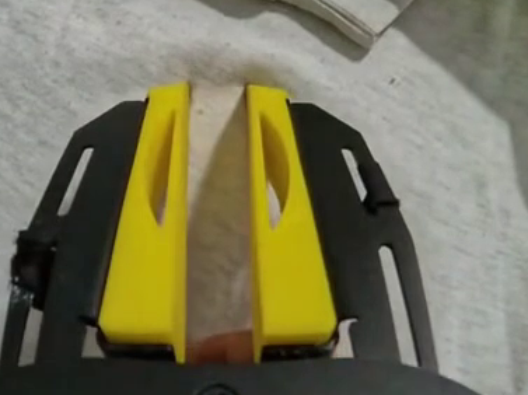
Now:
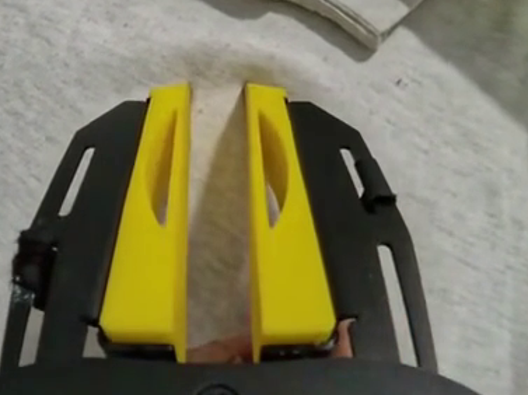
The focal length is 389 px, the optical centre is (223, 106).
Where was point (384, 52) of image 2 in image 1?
[377, 52]
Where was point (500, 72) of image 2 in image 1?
[482, 70]
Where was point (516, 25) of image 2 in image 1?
[495, 26]
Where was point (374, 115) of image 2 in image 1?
[371, 113]
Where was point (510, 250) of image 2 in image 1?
[500, 236]
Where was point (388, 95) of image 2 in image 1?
[383, 94]
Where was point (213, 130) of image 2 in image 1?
[213, 130]
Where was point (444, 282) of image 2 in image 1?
[443, 269]
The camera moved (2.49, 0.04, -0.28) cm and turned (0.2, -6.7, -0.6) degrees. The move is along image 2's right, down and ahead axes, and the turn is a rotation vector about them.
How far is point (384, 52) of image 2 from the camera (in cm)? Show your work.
Same point in image 1: (377, 52)
Lens distortion: too large to triangulate
Estimated depth ≈ 21.1 cm
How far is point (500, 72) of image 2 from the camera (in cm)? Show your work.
Same point in image 1: (482, 70)
Lens distortion: too large to triangulate
Estimated depth ≈ 20.1 cm
